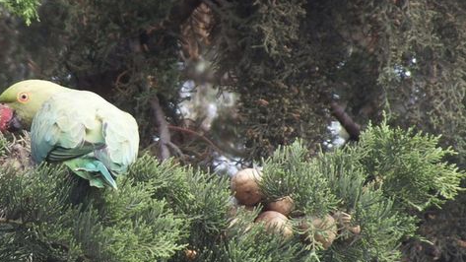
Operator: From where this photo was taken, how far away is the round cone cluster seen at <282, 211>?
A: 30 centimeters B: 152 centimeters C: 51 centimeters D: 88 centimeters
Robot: B
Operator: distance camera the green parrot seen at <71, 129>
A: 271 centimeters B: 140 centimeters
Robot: B
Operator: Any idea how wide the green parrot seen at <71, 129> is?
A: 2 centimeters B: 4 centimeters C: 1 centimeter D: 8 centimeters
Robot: D
